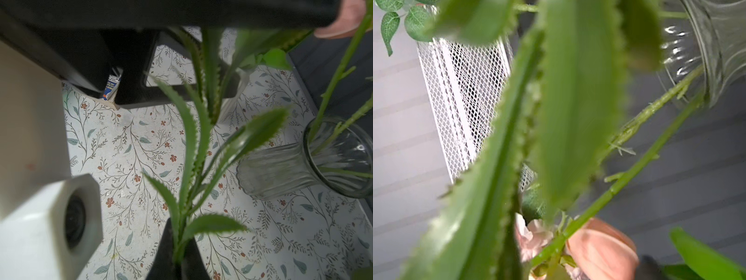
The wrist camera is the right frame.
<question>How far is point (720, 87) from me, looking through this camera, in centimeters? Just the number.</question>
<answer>23.1</answer>
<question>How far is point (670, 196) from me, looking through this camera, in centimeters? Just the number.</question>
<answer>58.3</answer>
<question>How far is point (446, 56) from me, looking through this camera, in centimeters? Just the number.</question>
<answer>49.0</answer>
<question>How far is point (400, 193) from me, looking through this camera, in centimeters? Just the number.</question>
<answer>54.9</answer>
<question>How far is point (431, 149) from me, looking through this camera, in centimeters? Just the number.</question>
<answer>54.1</answer>
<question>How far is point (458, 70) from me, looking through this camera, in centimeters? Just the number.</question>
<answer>49.6</answer>
